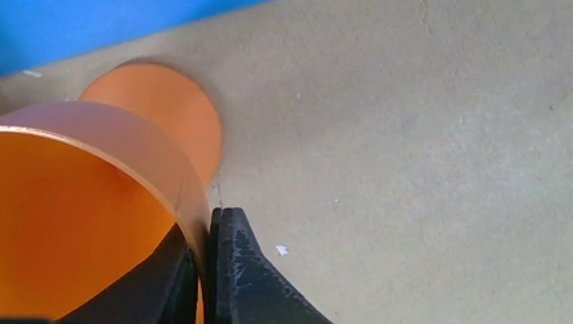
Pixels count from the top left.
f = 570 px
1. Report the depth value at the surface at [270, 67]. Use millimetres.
Its depth is about 280 millimetres.
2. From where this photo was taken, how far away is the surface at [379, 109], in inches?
11.3 inches or so.
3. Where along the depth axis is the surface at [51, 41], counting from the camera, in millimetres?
I'd estimate 270 millimetres.
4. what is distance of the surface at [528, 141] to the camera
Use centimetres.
I'd estimate 29.3 centimetres.
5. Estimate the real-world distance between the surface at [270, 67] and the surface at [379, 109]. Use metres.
approx 0.058 metres
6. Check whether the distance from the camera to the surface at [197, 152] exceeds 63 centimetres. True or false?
False
